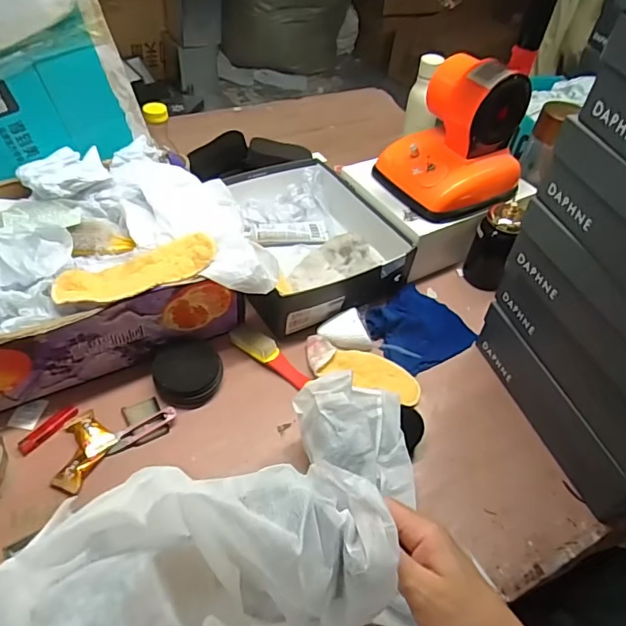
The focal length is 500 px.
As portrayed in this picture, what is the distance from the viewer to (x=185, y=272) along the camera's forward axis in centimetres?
65.3

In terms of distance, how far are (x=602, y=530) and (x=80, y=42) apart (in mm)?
934

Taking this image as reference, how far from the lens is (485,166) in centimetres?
83.9

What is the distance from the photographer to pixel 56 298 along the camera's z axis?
600mm

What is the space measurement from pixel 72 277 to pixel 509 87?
69.4cm

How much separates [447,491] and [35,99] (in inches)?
30.66

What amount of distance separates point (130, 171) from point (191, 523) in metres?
0.596

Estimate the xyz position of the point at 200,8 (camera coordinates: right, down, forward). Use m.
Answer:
(-0.540, -1.458, 2.403)

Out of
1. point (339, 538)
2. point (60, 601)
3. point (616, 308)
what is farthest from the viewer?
point (616, 308)

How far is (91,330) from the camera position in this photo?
0.627 metres

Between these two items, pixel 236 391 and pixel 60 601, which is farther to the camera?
pixel 236 391

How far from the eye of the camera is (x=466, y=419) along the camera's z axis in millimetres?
713

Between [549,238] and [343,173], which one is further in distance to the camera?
[343,173]

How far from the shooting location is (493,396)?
737 millimetres

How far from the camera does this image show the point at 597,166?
0.483 meters

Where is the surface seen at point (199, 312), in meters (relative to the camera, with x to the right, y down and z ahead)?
(-0.162, -0.001, 0.714)

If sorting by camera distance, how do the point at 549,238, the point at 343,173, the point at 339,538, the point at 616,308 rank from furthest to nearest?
the point at 343,173
the point at 549,238
the point at 616,308
the point at 339,538

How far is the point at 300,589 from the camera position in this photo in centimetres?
28.4

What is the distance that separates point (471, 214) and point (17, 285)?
2.241ft

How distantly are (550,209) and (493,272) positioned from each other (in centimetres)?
32.1

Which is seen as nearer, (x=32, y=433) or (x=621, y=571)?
(x=32, y=433)

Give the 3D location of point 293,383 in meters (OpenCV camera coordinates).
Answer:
(-0.028, 0.100, 0.719)

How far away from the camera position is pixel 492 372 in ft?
2.509
